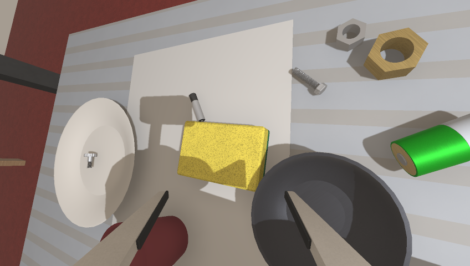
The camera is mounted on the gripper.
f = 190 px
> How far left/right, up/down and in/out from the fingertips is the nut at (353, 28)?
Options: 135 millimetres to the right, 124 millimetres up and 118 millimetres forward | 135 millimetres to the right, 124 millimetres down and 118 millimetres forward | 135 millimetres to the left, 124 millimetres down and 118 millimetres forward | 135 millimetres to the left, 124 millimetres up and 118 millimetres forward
135 millimetres to the right, 124 millimetres up and 118 millimetres forward
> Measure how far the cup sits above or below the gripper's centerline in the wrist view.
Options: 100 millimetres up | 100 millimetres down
100 millimetres down
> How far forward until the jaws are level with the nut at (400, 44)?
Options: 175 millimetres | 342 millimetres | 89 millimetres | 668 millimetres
89 millimetres
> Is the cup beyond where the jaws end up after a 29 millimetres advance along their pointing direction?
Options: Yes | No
Yes
